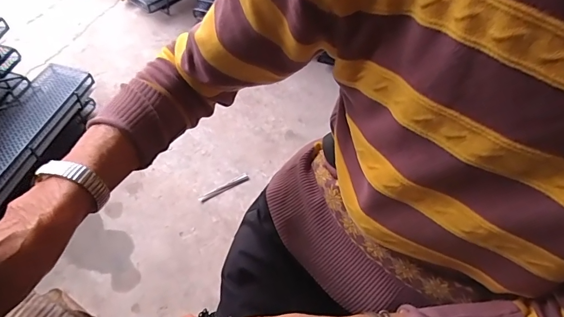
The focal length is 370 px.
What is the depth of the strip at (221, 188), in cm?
116.5
